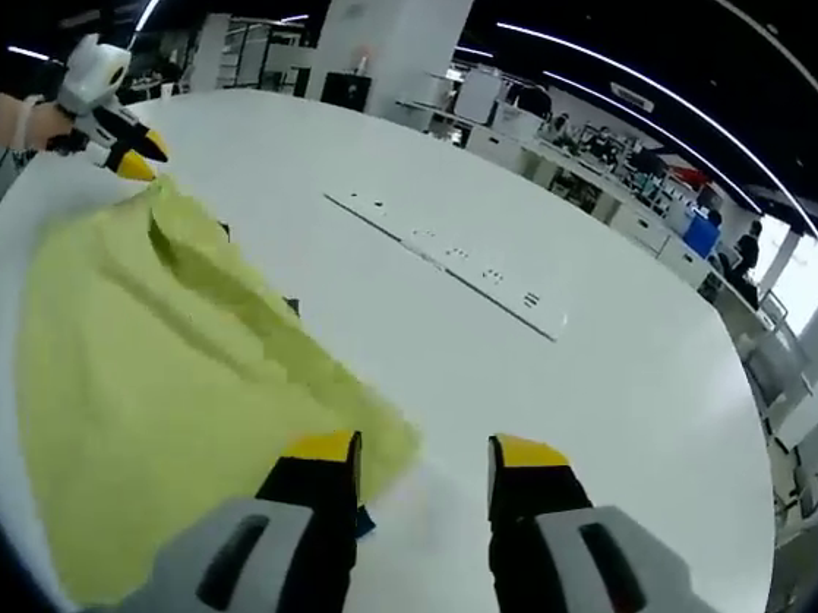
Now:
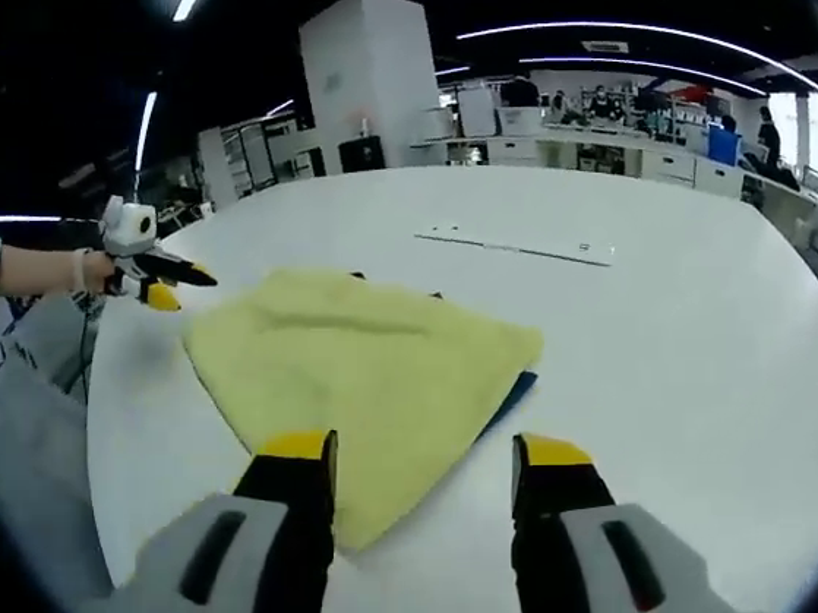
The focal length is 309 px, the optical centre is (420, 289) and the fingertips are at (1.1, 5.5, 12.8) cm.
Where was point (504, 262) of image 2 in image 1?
[413, 280]
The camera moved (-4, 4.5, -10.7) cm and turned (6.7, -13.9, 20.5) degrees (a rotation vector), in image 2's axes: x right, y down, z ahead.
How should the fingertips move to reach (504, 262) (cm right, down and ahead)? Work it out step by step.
Same point in image 1: (413, 280)
Lens distortion: small
With the camera's turn undone = (413, 280) rotated by (-6.7, 13.9, -20.5) degrees = (491, 305)
Shift in y = 305 - 262 = 43 px
Pixels from centre = 305 - 289 = 16 px
Depth = (focal length × move down - pixels from centre × move ahead) / shift = (309 × 4.5 - 16 × (-10.7)) / 43 = (1390.5 - (-171.2)) / 43 = 1561.7 / 43 = 36.3 cm
Right of the camera ≈ 10.1 cm
Down from the camera ≈ -3.3 cm
Offset = (right, down, depth) - fingertips = (10.1, -3.3, 36.3) - (1.1, 5.5, 12.8) = (9.0, -8.8, 23.5) cm
If I closed now, would that point be between the fingertips? no
